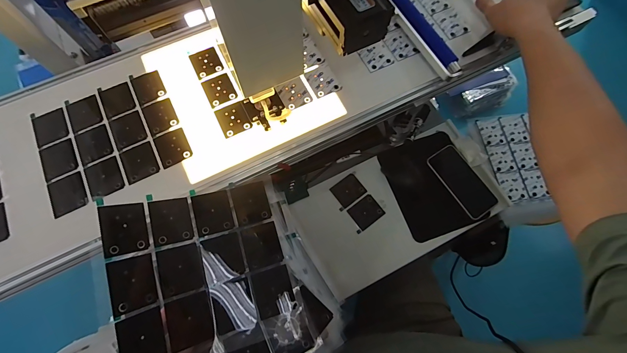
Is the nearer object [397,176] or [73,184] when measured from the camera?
[73,184]

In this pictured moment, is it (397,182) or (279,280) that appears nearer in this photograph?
(279,280)

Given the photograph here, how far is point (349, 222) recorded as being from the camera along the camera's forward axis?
2.060 ft

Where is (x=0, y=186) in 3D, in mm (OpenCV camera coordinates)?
(-528, 16, 497)

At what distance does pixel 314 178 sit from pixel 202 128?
256mm

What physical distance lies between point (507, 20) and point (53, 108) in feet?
2.70

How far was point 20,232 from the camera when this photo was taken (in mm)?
472

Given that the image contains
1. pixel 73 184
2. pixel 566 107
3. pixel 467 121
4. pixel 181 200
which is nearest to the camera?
pixel 566 107

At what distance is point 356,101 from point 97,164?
471 millimetres

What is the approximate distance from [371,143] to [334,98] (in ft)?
0.64

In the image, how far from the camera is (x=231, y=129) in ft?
1.72

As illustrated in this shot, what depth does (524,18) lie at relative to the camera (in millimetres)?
463

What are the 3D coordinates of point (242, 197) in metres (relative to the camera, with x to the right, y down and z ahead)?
(-0.116, 0.033, 0.480)

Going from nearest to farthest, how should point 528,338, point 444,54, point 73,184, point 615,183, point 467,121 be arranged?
point 615,183 → point 73,184 → point 444,54 → point 467,121 → point 528,338

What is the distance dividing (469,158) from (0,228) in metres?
0.89

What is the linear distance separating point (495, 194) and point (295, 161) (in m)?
0.45

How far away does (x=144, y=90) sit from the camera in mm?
556

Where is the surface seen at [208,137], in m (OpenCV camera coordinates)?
(-0.186, -0.069, 0.522)

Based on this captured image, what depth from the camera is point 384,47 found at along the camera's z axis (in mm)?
589

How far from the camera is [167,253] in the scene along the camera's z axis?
0.42 m

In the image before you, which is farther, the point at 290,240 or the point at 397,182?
the point at 397,182

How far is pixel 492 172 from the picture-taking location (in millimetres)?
692

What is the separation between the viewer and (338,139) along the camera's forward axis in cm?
55.5
